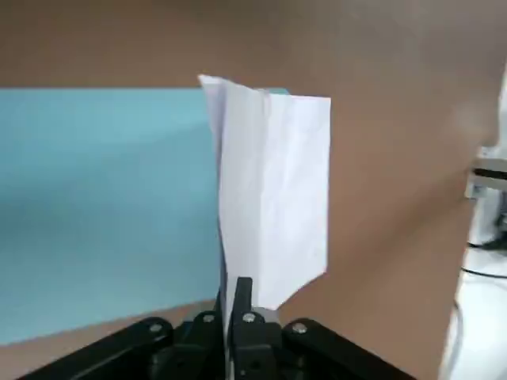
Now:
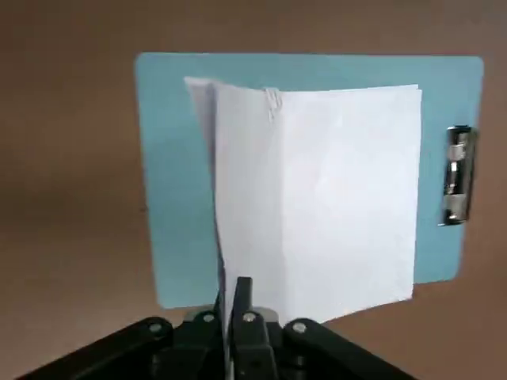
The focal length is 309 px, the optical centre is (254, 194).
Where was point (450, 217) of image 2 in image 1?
hidden
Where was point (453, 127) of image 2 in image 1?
hidden
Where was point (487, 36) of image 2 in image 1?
[295, 74]
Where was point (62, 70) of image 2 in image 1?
out of view
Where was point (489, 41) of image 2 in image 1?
[297, 78]
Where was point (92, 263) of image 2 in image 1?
out of view
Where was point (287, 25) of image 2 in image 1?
[97, 64]
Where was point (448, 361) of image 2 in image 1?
hidden
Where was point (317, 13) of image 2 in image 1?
[128, 52]
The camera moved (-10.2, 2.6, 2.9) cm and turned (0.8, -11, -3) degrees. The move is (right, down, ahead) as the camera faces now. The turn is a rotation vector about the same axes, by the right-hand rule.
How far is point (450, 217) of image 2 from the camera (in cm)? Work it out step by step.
Same point in image 1: hidden, so can't triangulate
Depth by eye ~ 30.6 cm
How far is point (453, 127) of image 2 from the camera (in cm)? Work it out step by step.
Same point in image 1: hidden, so can't triangulate
Depth by eye ~ 28.8 cm
